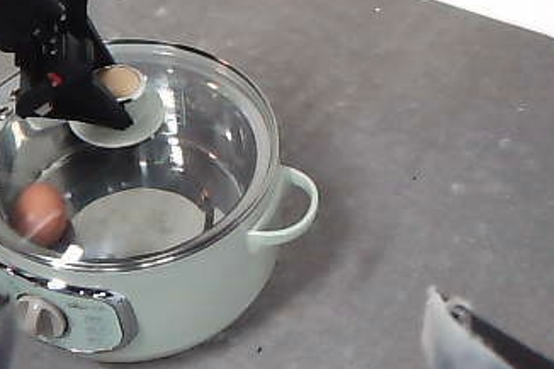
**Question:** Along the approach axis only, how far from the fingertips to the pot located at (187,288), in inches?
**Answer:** approximately 13.4 inches

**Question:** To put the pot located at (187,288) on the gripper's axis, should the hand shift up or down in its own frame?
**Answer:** down

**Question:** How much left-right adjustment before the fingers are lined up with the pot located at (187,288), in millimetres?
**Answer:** left 31 millimetres

